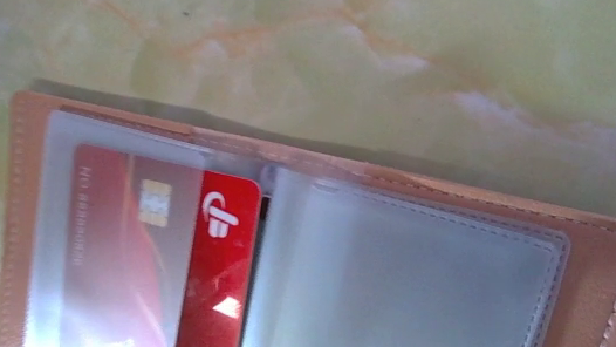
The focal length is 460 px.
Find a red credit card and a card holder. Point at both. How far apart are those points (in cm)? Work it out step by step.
Red credit card: pixel (219, 290), depth: about 11.5 cm
Card holder: pixel (601, 313), depth: about 9.5 cm
Offset in the image plane: about 8.4 cm
Depth offset = 11.5 - 9.5 = 2.0 cm
Total distance = sqrt(offset in the image plane^2 + depth offset^2) = sqrt(8.4^2 + 2.0^2) = 8.6 cm
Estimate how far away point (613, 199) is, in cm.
9.3
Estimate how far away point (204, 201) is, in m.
0.114
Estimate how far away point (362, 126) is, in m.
0.106
